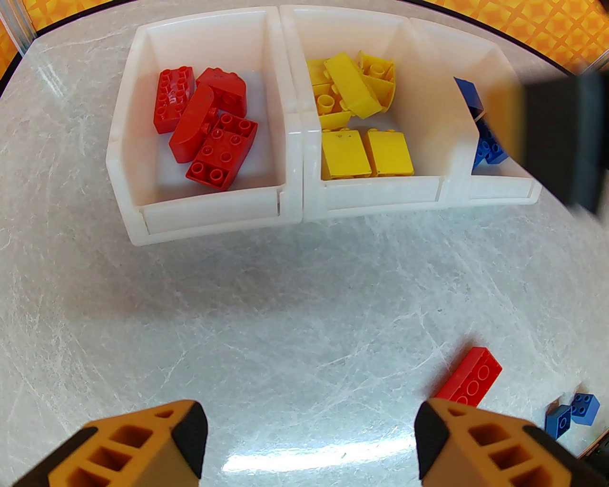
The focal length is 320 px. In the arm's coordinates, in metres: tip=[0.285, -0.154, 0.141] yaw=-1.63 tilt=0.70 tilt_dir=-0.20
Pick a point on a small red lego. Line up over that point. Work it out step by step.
Small red lego: pixel (219, 161)
Going straight down, the gripper lands at: (265, 359)
Error right in the picture: about -0.038 m
Error up in the picture: about 0.142 m
Picture right, in the arm's axes = (cos(yaw), sin(yaw)) = (cos(-1.63), sin(-1.63)) = (-0.059, -0.998)
Picture up, in the arm's axes = (-sin(yaw), cos(yaw)) = (0.998, -0.059)
Move = error right * picture right + error up * picture up = -0.038 * (-0.059, -0.998) + 0.142 * (0.998, -0.059) = (0.144, 0.030) m
Target = tip + move = (0.285, -0.154) + (0.144, 0.030) = (0.429, -0.124) m
Length of the move = sqrt(0.144^2 + 0.030^2) = 0.147 m
Lined up to begin with (within 0.02 m)? 0.147 >= 0.02, so no
